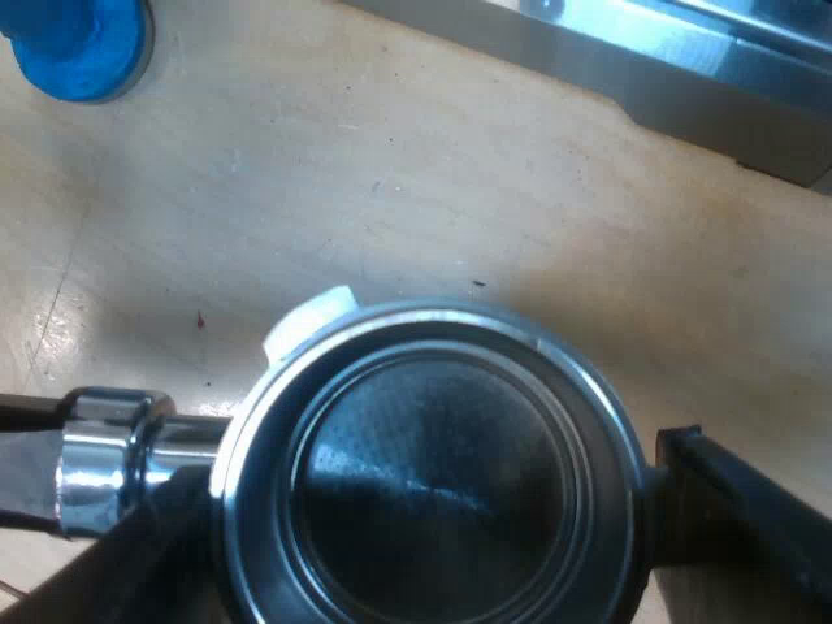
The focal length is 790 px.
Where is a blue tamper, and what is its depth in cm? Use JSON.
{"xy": [78, 46], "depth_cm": 27.4}
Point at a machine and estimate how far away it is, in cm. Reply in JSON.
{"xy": [675, 65], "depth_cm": 21.2}
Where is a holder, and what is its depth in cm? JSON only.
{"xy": [429, 319], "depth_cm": 10.8}
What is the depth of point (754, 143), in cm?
23.3
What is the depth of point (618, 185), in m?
0.267
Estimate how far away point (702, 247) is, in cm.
26.3
